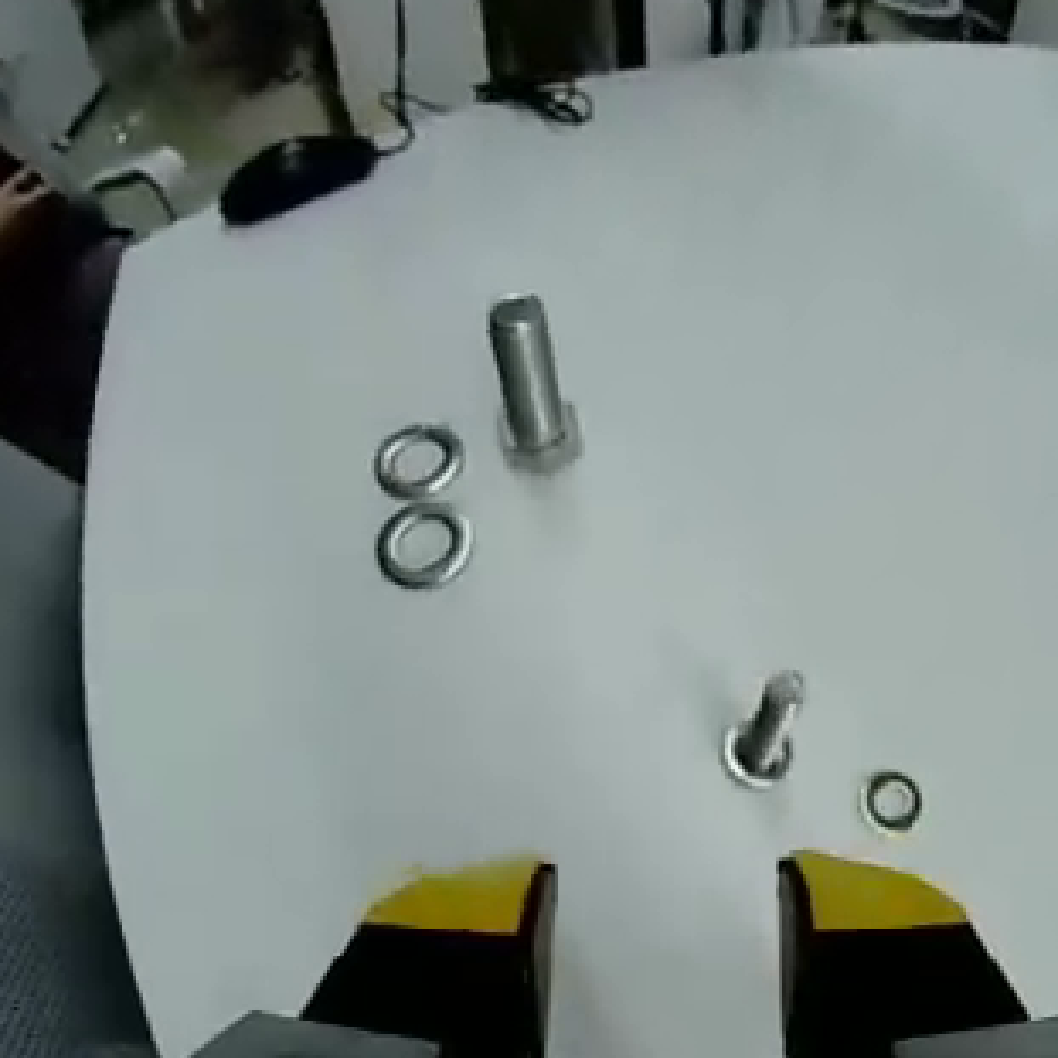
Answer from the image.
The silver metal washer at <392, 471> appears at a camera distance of 27.0 cm.
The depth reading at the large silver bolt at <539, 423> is 25.2 cm.
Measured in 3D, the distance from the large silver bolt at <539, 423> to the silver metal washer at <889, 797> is 17.1 cm.
